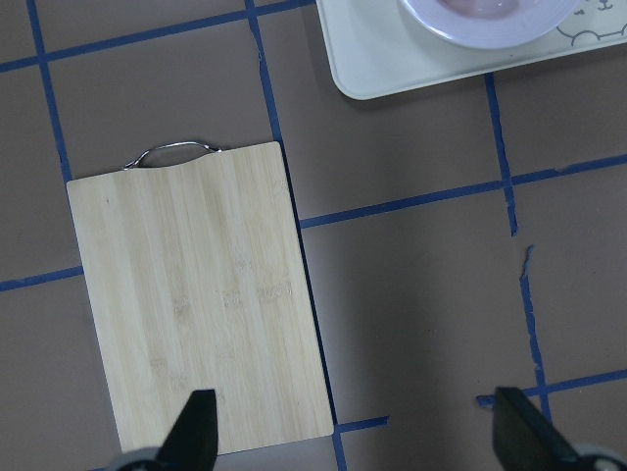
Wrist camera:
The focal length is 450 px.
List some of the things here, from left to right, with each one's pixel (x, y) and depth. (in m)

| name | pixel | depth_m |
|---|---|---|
| wooden cutting board | [194, 274] | 0.508 |
| white tray | [375, 48] | 0.496 |

